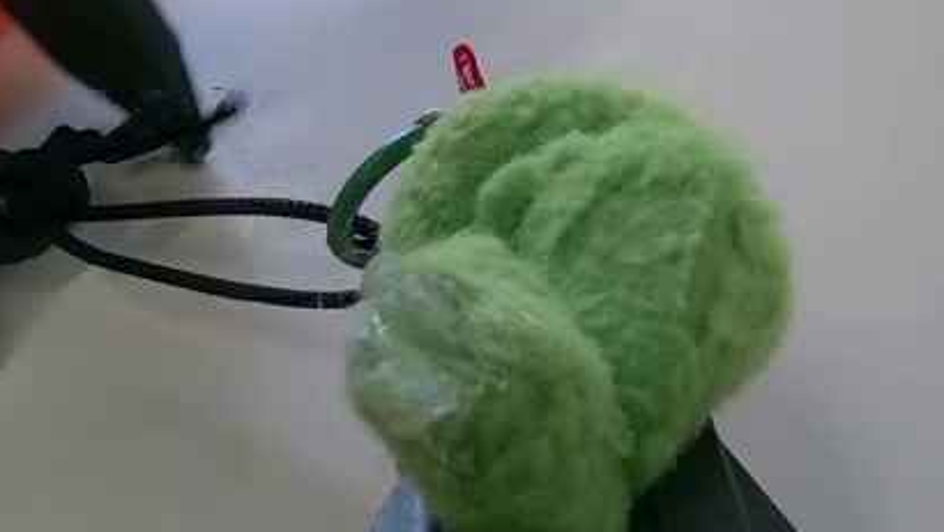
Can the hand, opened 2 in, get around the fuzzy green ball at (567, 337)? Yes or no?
yes
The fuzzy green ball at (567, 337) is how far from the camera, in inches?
~2.4 in
